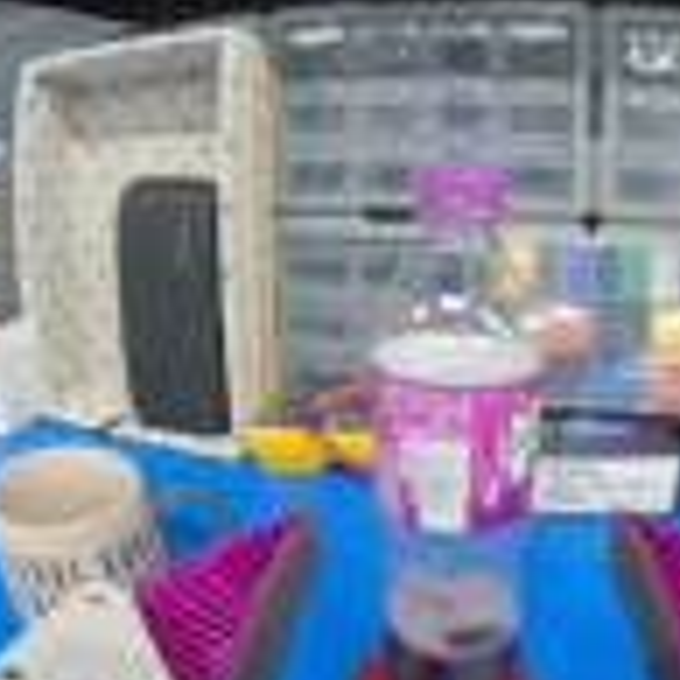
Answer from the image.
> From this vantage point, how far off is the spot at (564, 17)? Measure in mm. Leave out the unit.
529
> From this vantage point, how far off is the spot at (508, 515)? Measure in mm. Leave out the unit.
251
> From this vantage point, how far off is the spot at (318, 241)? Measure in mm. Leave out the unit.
665
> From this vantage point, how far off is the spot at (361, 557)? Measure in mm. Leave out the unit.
467
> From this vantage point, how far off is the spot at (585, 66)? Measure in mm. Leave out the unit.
537
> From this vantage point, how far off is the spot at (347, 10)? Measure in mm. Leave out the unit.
589
